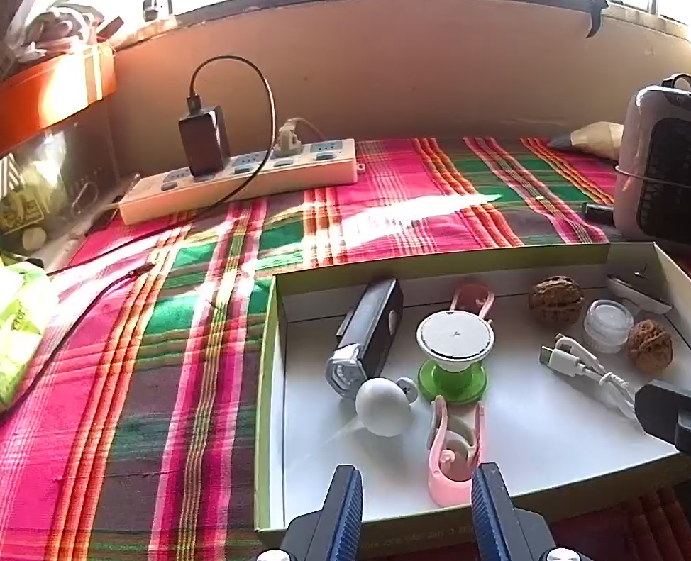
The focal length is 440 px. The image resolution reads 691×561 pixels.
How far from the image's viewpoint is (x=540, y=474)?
0.156 m

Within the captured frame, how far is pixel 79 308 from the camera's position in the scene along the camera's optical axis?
12.21 inches

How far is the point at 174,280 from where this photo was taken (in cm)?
31.9

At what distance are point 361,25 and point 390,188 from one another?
28.0 centimetres

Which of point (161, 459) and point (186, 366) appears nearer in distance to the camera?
point (161, 459)

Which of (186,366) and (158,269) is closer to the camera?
(186,366)

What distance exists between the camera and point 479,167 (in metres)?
0.444

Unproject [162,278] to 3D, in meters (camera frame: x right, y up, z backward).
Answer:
(-0.144, 0.007, -0.325)

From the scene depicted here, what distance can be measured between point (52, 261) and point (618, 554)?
1.768 feet

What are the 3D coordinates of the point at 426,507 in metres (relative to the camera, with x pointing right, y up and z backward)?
(0.030, -0.088, -0.152)

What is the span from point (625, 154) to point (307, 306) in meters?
0.256

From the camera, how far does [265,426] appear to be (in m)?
0.163

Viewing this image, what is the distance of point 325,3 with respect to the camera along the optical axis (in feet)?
1.639

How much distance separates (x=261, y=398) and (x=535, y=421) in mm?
122

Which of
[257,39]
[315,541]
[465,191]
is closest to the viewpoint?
[315,541]

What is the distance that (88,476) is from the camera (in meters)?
0.184

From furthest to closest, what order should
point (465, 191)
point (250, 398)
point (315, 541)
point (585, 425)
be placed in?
1. point (465, 191)
2. point (250, 398)
3. point (585, 425)
4. point (315, 541)

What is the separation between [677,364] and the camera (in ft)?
0.626

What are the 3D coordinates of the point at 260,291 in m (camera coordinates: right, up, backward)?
(-0.056, -0.006, -0.288)

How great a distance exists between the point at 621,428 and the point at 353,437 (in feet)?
0.419

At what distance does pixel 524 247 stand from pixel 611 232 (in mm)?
140

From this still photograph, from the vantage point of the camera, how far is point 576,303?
212mm

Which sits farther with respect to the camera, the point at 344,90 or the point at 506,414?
the point at 344,90
